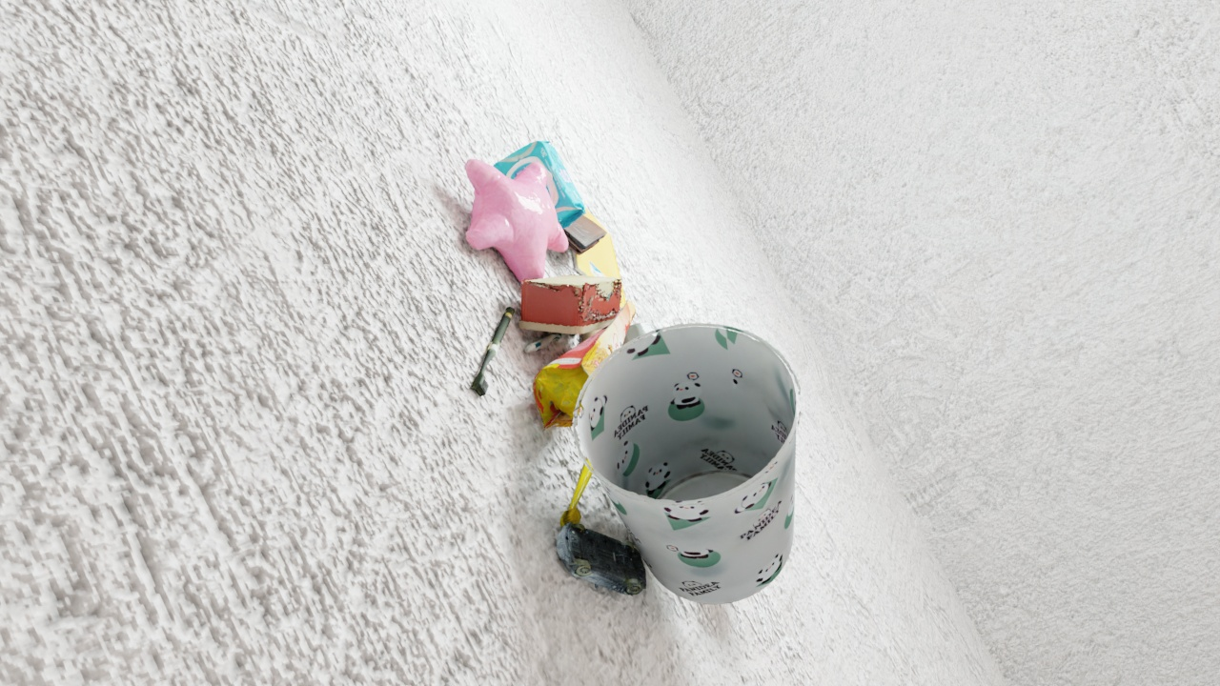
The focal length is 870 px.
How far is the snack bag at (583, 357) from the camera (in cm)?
105.1
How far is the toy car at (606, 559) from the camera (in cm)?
91.3
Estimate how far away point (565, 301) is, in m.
1.077
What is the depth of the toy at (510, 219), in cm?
111.9
